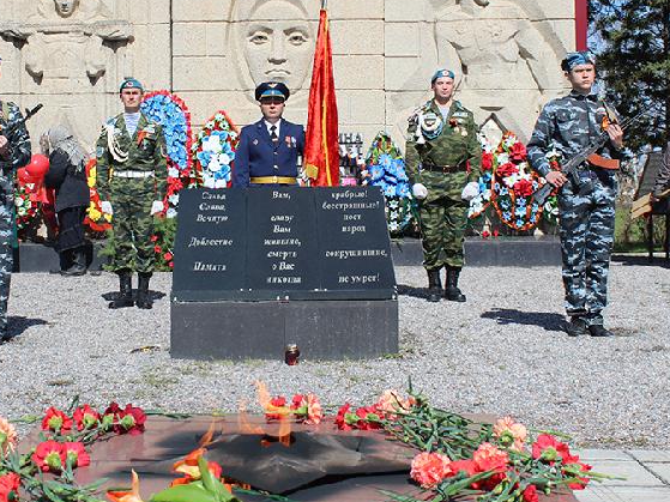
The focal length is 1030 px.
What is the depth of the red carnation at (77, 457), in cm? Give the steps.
Edges: (63, 458), (90, 458)
True span ~ 8.4 cm
Span in pixels = 90 - 63 = 27 px
Depth = focal length * true span / span in pixels = 1030 * 8.4 / 27 = 320.4 cm
